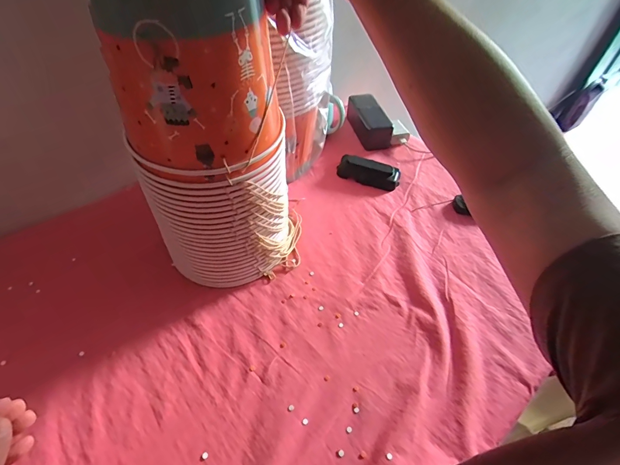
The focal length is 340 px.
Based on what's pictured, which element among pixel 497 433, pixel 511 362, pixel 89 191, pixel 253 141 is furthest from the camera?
pixel 89 191

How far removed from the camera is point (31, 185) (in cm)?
44.1

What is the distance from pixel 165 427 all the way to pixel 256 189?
0.837ft

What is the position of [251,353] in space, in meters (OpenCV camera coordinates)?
(-0.068, 0.140, 0.396)

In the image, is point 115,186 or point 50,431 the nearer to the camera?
point 50,431

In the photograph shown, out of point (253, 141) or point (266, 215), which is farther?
point (266, 215)

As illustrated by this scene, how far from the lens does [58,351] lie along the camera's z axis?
391 millimetres

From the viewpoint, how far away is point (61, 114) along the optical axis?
46.1 cm

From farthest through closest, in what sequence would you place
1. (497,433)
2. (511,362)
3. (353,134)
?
1. (353,134)
2. (511,362)
3. (497,433)

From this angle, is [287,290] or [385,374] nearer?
[385,374]

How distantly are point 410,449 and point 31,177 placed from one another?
0.549m

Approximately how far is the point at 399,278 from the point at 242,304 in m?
0.214

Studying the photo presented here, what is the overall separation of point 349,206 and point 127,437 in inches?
16.06

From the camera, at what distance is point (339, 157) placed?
2.101 feet

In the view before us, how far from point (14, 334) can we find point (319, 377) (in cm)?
35.7

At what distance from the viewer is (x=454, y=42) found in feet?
0.807

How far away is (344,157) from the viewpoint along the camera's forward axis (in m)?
0.622

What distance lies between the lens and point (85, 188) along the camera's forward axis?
478 millimetres

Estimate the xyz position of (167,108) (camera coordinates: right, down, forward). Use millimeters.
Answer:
(-111, -97, 266)

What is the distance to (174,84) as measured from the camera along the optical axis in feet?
0.831

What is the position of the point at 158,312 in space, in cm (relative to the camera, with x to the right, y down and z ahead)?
(-19.1, 10.0, 43.2)

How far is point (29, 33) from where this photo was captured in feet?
1.421

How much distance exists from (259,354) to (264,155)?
0.226 m
